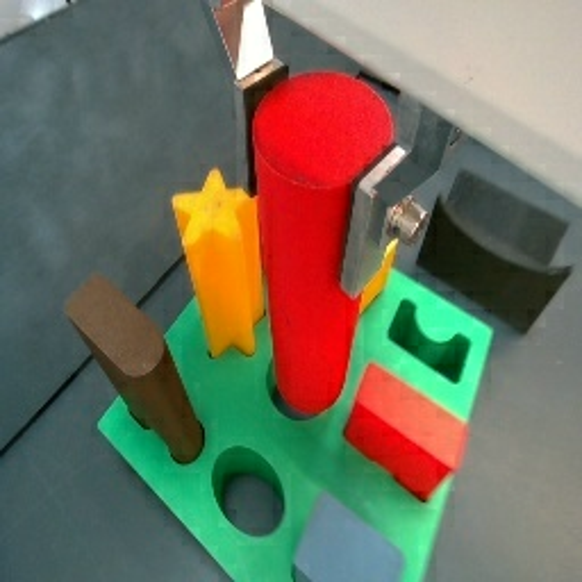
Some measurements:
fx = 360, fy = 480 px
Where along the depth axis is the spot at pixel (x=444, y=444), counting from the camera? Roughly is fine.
approx. 8 inches
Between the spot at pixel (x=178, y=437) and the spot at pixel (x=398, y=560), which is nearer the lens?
the spot at pixel (x=398, y=560)
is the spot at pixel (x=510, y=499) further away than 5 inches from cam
yes
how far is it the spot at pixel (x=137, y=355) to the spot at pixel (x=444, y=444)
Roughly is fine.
approx. 7 inches
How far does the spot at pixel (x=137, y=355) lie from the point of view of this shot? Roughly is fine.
approx. 7 inches
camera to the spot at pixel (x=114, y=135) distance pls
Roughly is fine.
approx. 14 inches
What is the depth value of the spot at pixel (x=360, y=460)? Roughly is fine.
approx. 10 inches
